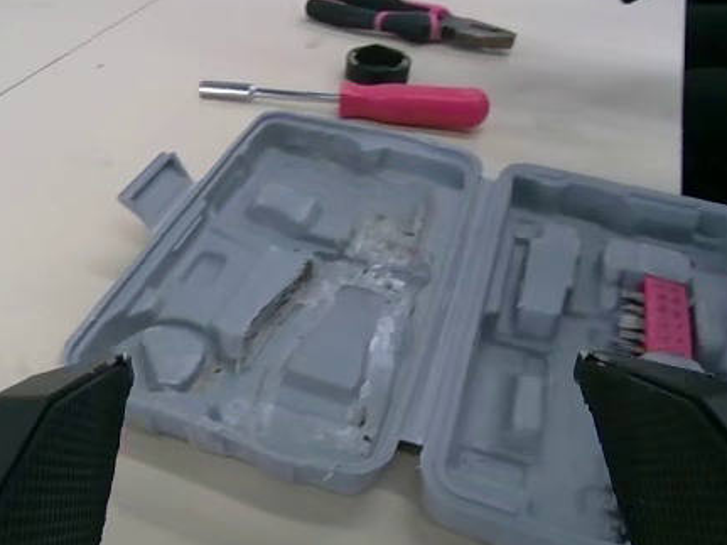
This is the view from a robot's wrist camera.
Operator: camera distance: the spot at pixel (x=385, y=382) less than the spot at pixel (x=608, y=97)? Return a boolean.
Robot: True
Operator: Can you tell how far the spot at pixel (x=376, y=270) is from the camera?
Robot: 28.4 centimeters
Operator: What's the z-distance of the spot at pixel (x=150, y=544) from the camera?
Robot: 18.8 centimeters
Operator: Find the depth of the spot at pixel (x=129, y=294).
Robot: 24.6 centimeters
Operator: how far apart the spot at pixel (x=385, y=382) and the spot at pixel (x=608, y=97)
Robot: 30.1 centimeters
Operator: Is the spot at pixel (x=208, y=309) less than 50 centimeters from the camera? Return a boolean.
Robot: True
